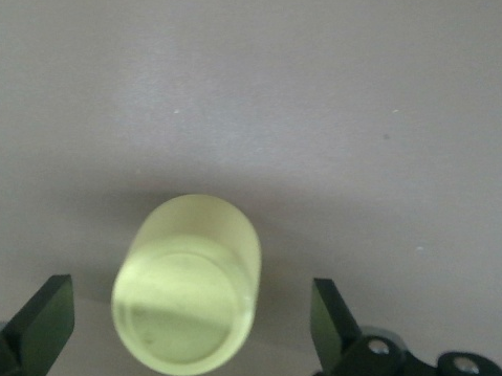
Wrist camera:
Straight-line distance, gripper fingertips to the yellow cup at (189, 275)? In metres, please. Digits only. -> 0.018
